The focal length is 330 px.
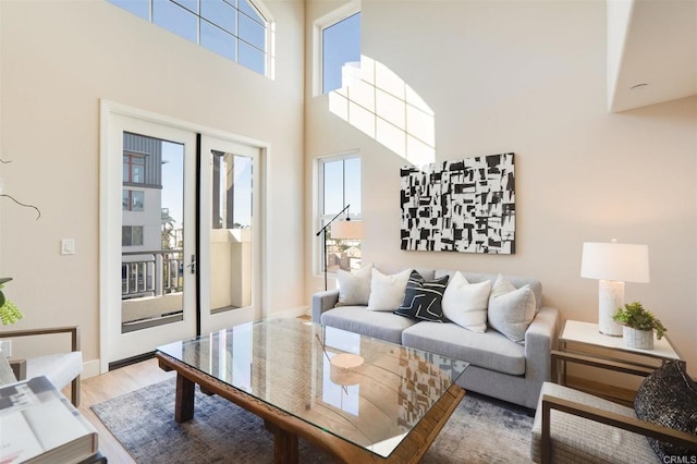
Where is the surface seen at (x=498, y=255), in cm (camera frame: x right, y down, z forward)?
(145, 23, 318)

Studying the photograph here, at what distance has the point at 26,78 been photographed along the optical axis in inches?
97.0

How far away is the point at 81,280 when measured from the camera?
2.72 m

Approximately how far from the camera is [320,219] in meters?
4.70

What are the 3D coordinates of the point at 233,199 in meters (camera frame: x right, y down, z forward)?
(-1.39, -0.39, 3.97)

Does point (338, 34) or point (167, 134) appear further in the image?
point (338, 34)

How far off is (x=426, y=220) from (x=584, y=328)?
1684 millimetres

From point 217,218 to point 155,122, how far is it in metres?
1.14

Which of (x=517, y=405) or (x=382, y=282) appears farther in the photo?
(x=382, y=282)

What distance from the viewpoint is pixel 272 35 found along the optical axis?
4.35 m

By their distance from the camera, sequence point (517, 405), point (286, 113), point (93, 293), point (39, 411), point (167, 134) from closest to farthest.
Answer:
point (39, 411) < point (517, 405) < point (93, 293) < point (167, 134) < point (286, 113)

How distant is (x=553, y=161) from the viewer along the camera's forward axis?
2914 millimetres

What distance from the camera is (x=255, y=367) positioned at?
193cm

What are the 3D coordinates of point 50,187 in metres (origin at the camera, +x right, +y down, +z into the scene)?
(-2.34, -0.35, 2.57)

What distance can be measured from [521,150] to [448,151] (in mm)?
697

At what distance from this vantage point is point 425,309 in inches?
116

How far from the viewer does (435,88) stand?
3566 millimetres

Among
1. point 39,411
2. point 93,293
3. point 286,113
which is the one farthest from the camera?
point 286,113

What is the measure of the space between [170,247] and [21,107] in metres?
1.56

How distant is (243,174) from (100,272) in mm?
1868

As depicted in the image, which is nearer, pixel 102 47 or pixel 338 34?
pixel 102 47

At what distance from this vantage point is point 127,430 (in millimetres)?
2023

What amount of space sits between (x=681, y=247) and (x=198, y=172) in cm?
434
